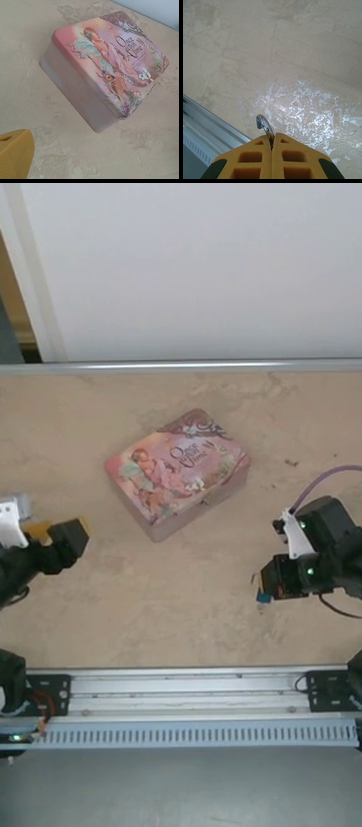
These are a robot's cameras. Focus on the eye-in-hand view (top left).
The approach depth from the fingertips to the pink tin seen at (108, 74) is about 19.4 centimeters.
